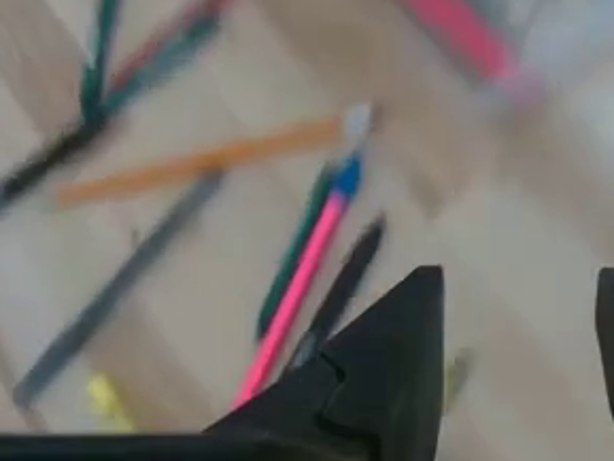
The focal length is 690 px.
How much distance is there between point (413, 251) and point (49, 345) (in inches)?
7.60

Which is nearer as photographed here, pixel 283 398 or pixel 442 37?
pixel 283 398

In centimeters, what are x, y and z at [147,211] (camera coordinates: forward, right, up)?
(37.7, -7.8, 1.1)

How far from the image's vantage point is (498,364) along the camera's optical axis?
299 mm

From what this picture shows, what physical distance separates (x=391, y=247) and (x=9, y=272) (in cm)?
20.8

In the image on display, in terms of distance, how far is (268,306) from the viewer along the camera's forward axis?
1.115 ft

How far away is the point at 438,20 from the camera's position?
0.322 metres

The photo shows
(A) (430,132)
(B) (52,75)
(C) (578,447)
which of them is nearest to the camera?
(C) (578,447)

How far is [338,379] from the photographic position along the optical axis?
70 millimetres

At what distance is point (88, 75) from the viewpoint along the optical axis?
0.404 m

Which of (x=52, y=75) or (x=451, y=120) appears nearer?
(x=451, y=120)

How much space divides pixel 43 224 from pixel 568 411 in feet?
0.931

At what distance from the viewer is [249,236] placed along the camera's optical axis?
35.4cm

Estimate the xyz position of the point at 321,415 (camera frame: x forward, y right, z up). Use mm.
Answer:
(64, 2, -16)

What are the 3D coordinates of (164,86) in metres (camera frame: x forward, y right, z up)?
(0.385, -0.073, 0.077)

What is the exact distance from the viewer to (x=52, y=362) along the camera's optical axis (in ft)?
1.263

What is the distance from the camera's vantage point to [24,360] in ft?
1.286

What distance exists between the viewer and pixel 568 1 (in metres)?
0.306

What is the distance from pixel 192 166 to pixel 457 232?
0.142 metres

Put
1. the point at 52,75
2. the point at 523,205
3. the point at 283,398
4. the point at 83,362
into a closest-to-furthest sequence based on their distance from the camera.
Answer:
the point at 283,398, the point at 523,205, the point at 83,362, the point at 52,75

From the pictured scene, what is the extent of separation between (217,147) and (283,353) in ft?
0.359

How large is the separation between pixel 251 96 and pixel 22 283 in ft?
0.507

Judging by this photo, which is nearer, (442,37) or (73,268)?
(442,37)
